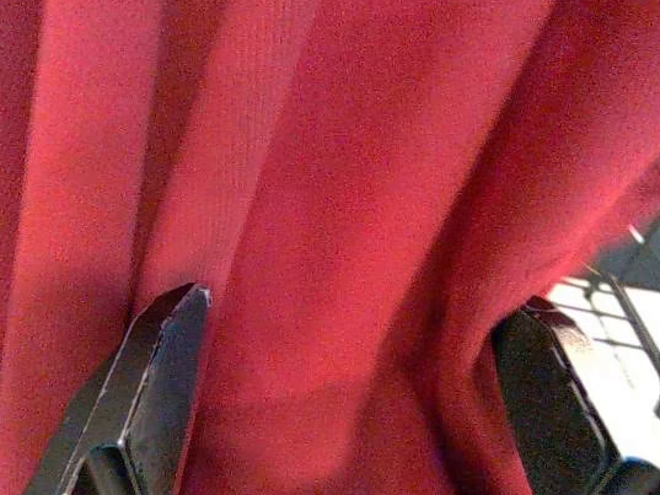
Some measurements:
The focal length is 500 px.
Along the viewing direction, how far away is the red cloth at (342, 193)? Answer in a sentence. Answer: It's 0.100 meters away.
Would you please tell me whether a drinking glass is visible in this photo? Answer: No, there isn't one.
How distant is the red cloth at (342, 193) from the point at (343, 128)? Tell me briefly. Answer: About 0.013 meters, straight-line.
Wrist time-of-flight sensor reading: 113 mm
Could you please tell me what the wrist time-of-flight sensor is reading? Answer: 113 mm
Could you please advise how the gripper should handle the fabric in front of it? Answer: Pinch a fold gently.
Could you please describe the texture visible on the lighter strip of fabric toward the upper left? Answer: It has fine, parallel ribbed lines running along its length.
